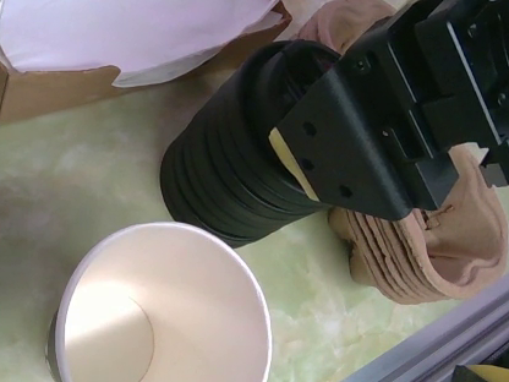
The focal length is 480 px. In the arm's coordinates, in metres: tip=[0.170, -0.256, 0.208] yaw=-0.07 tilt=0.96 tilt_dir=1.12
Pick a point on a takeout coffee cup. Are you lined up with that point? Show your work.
Takeout coffee cup: pixel (164, 337)
Spot straight below the gripper: (43, 372)
Offset right in the image ≈ 0.063 m
Offset up in the image ≈ 0.020 m
Image right, in the arm's axes = (cos(yaw), sin(yaw)) = (cos(-0.07), sin(-0.07)) = (0.998, -0.070)
Image up, in the arm's axes = (-sin(yaw), cos(yaw)) = (0.070, 0.998)
Move = offset right * image right + offset up * image up = 0.063 * (0.998, -0.070) + 0.020 * (0.070, 0.998) = (0.064, 0.016) m
New position = tip + move = (0.170, -0.256) + (0.064, 0.016) = (0.234, -0.240) m
Length of the move = sqrt(0.064^2 + 0.016^2) = 0.066 m
Lined up (within 0.02 m)? 0.066 >= 0.02, so no
